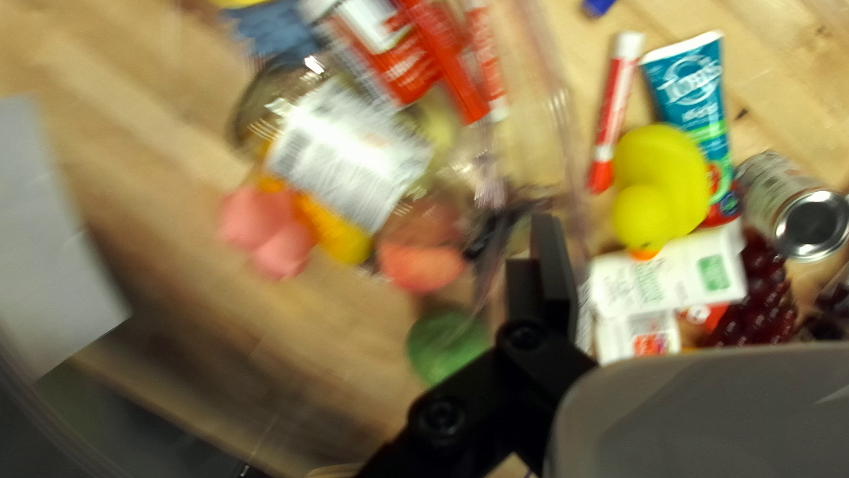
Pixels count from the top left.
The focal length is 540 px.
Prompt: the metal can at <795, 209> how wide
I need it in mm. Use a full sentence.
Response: The span of the metal can at <795, 209> from edge to edge is 50 millimeters.

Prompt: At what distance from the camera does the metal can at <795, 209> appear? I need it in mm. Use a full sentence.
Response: From the lens, the metal can at <795, 209> is about 360 millimeters away.

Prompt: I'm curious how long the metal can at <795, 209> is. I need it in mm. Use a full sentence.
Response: The maximum extent of the metal can at <795, 209> is roughly 89 millimeters.

